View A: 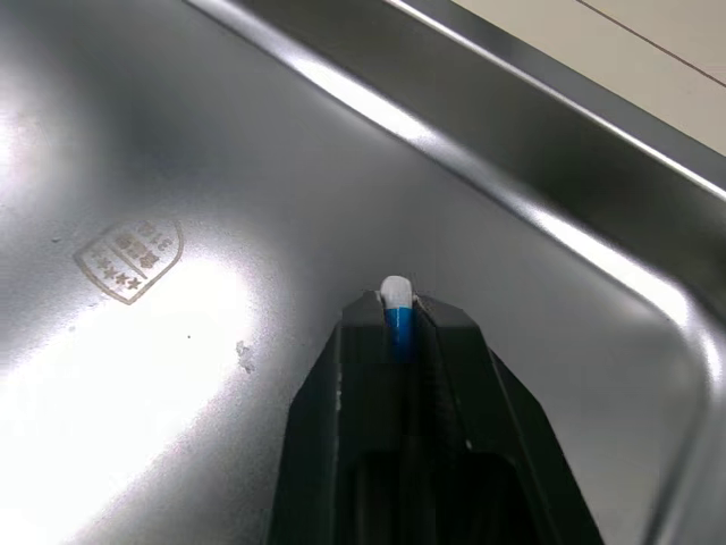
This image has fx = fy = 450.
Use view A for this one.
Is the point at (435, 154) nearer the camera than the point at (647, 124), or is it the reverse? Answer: point at (647, 124)
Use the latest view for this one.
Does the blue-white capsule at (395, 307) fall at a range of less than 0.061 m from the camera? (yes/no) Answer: no
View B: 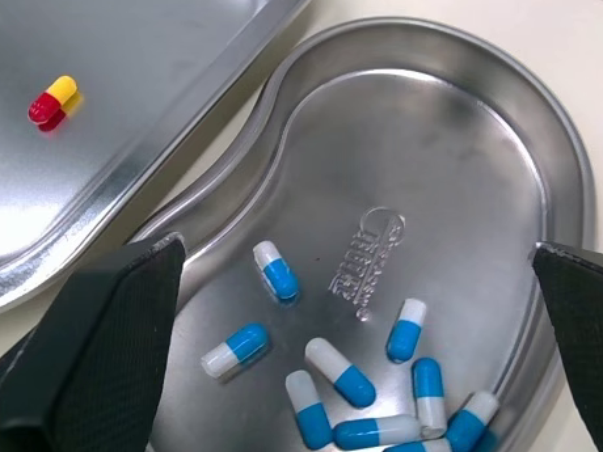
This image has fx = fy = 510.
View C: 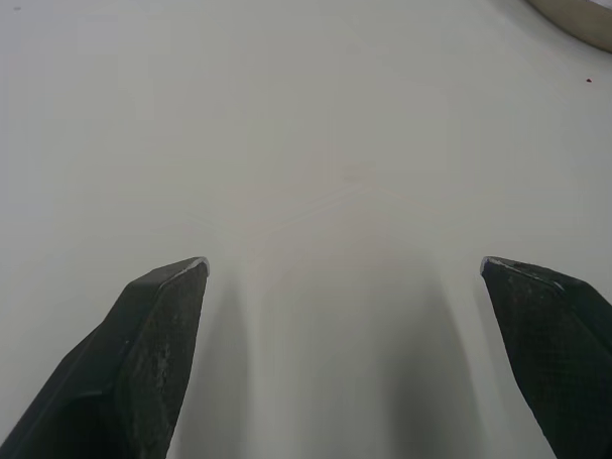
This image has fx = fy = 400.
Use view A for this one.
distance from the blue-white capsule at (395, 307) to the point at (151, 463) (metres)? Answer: 0.060
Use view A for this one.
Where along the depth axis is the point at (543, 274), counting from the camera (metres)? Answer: 0.117
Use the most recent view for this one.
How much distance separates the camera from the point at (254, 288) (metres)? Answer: 0.120
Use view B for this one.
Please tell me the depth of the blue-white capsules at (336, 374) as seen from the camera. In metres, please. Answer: 0.146
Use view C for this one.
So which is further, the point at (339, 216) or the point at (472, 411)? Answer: point at (339, 216)
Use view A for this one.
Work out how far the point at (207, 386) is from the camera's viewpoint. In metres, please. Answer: 0.097
